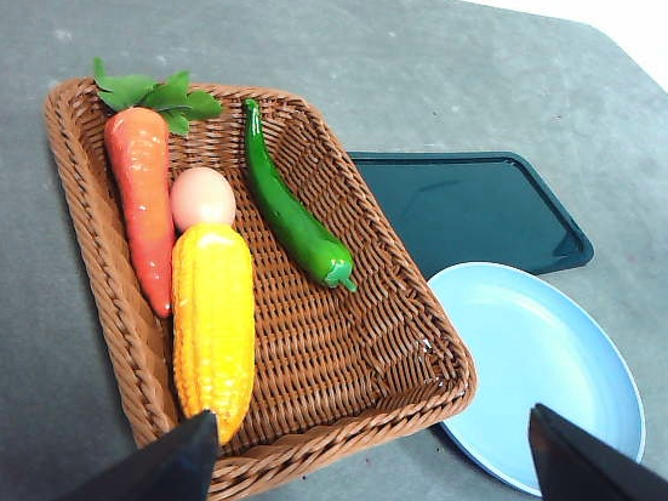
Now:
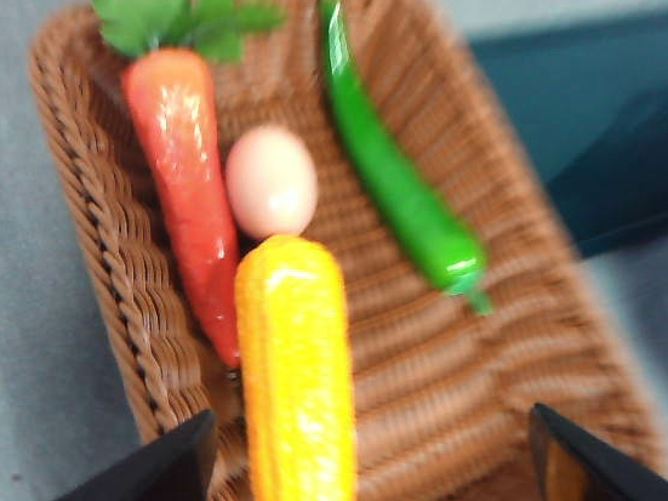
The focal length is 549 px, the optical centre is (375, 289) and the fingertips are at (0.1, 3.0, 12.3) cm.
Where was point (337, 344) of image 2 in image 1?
[246, 287]
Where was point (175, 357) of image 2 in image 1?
[128, 299]
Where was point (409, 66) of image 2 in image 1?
[304, 150]
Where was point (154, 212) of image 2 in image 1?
[118, 208]
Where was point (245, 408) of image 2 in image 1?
[175, 326]
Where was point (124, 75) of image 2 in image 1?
[109, 121]
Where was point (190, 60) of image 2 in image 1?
[154, 116]
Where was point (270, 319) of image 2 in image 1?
[199, 264]
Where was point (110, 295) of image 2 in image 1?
[92, 242]
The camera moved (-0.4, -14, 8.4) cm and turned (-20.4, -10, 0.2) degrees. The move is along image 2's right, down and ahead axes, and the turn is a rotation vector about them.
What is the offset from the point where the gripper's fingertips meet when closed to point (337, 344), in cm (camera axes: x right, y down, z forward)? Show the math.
In image 1: (246, 287)
Lens distortion: small
Without the rotation = (246, 287) rotated by (20.4, 10, -0.2) degrees = (339, 85)
Disparity in y = 85 - 344 = -259 px
Pixels from centre = 85 - 289 = -204 px
Depth = (focal length * move down - pixels from centre * move ahead) / disparity = (549 * (-14) - (-204) * 8.4) / (-259) = (-7686 - (-1713.6)) / (-259) = -5972.4 / (-259) = 23.1 cm
Right of the camera = (x - centre x) * depth / focal length = (337 - 375) * 23.1 / 549 = -1.6 cm
Down from the camera = (y - centre y) * depth / focal length = (344 - 289) * 23.1 / 549 = 2.3 cm
From the fingertips = (right, down, depth) - fingertips = (-1.6, 2.3, 23.1) - (0.1, 3.0, 12.3) = (-1.7, -0.7, 10.8) cm
Between the fingers? no
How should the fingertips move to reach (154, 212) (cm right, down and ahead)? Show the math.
In image 1: (118, 208)
Lens distortion: small
Without the rotation = (118, 208) rotated by (20.4, 10, -0.2) degrees = (204, 1)
Disparity in y = 1 - 212 = -211 px
Pixels from centre = 1 - 289 = -288 px
Depth = (focal length * move down - pixels from centre * move ahead) / disparity = (549 * (-14) - (-288) * 8.4) / (-211) = (-7686 - (-2419.2)) / (-211) = -5266.8 / (-211) = 25.0 cm
Right of the camera = (x - centre x) * depth / focal length = (154 - 375) * 25.0 / 549 = -10.1 cm
Down from the camera = (y - centre y) * depth / focal length = (212 - 289) * 25.0 / 549 = -3.5 cm
From the fingertips = (right, down, depth) - fingertips = (-10.1, -3.5, 25.0) - (0.1, 3.0, 12.3) = (-10.2, -6.5, 12.7) cm
Between the fingers? no
